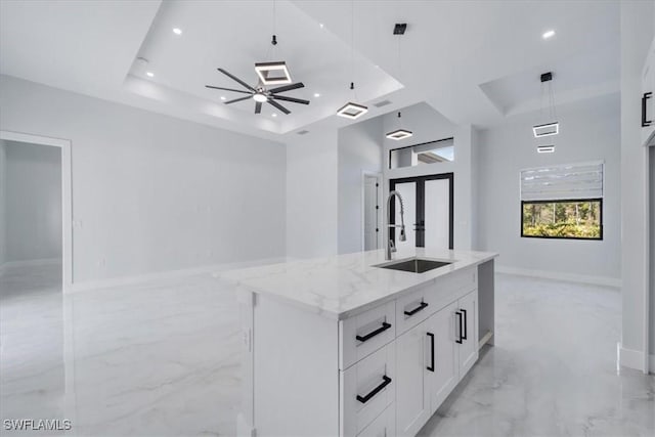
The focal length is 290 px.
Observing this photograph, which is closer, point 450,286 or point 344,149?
point 450,286

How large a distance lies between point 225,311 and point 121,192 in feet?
10.6

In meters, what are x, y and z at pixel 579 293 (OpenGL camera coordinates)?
(4.01, -1.19, -4.65)

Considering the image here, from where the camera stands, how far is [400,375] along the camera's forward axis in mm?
1388

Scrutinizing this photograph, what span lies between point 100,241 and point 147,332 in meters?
2.83

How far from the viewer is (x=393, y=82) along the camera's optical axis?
4.71 metres

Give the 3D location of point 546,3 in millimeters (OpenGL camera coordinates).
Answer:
(2006, 1973, -2686)

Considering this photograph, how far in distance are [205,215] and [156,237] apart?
41.1 inches

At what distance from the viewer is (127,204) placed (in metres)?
5.26

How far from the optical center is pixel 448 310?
1845 mm

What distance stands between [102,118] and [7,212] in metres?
4.83

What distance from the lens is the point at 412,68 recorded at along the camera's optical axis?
390 centimetres

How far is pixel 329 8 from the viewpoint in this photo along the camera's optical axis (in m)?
2.78

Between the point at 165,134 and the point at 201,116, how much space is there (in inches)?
30.4

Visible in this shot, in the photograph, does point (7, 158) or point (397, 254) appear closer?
point (397, 254)

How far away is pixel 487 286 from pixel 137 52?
4958 millimetres

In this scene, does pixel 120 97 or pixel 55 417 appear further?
pixel 120 97

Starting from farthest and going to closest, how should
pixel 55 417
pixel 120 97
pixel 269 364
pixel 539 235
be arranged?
pixel 539 235 > pixel 120 97 > pixel 55 417 > pixel 269 364

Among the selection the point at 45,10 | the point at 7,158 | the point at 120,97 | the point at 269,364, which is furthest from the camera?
the point at 7,158

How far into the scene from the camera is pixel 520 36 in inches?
125

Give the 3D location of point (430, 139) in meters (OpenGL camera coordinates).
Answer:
(2.44, 1.87, -6.93)

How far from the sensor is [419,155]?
7.36 m

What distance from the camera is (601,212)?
5230mm
